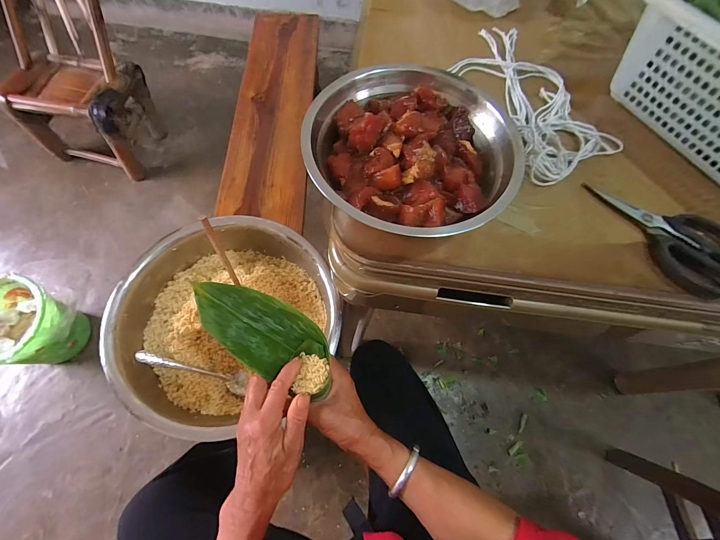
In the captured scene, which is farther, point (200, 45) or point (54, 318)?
point (200, 45)

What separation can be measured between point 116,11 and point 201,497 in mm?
2235

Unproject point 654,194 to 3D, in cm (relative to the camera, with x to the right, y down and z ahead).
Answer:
(39.1, -10.0, 41.7)

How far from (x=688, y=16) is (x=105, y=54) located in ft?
4.80

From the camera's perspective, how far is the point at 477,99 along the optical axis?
0.34 metres

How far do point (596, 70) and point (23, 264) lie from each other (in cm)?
167.3

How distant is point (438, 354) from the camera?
1051 mm

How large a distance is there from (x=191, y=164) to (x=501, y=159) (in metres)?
1.33

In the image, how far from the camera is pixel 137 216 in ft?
3.87

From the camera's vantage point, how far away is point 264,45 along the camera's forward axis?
86.7 centimetres

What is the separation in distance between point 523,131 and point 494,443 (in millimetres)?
923

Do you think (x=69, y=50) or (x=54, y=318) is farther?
(x=69, y=50)

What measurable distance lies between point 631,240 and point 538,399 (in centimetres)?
86.1

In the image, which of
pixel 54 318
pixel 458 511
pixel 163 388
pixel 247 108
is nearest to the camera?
pixel 458 511

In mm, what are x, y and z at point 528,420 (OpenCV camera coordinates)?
(533, 476, 995)

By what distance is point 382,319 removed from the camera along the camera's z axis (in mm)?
1108

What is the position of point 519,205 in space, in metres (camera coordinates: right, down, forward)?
(0.185, -0.074, 0.363)

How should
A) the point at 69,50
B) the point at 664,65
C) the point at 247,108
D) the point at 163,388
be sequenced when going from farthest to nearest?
1. the point at 69,50
2. the point at 247,108
3. the point at 163,388
4. the point at 664,65

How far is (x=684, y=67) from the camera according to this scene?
0.36 meters

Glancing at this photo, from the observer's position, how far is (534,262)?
1.101 feet

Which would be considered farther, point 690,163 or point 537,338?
point 537,338

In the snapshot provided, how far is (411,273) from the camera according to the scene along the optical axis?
348mm

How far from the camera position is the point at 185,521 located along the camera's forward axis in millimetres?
495
